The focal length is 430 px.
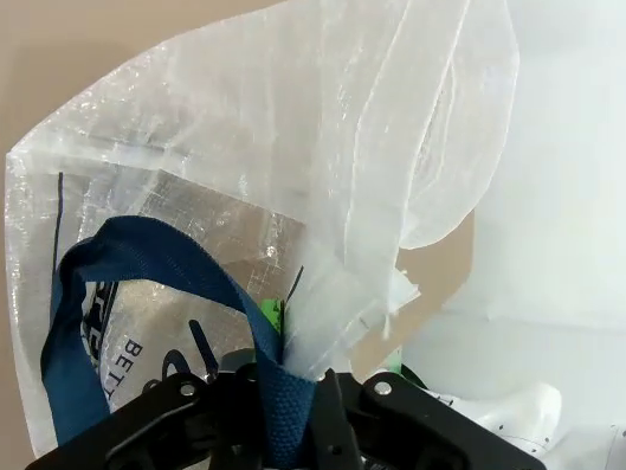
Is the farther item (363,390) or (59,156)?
(59,156)

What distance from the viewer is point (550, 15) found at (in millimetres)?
796

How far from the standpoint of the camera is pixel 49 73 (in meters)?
0.218

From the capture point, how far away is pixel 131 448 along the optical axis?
3.29 inches

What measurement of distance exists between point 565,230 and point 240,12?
904mm

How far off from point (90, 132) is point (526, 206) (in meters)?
1.005

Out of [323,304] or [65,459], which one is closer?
[65,459]

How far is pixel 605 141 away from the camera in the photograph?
78.4 cm

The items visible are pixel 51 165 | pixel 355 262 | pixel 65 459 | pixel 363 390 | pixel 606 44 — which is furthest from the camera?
pixel 606 44

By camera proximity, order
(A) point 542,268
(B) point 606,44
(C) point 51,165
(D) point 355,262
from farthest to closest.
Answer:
(A) point 542,268 → (B) point 606,44 → (C) point 51,165 → (D) point 355,262

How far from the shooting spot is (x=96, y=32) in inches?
9.31

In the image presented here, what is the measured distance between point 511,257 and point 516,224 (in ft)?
0.296

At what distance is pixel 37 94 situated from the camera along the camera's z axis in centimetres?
21.4

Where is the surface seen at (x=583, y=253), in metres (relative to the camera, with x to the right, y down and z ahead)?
(0.646, 0.049, 0.882)

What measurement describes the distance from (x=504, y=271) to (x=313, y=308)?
3.552ft

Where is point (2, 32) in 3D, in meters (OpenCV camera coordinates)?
(-0.185, -0.121, 0.188)

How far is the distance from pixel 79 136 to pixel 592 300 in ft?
3.535

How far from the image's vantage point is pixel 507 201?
102.8 cm

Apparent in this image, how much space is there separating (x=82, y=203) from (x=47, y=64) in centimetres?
9.2

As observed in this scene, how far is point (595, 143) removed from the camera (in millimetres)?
805

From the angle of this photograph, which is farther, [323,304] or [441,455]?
[323,304]

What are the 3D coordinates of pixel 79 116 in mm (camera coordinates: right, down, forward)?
(-142, -72, 229)

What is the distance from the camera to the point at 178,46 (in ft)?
0.851
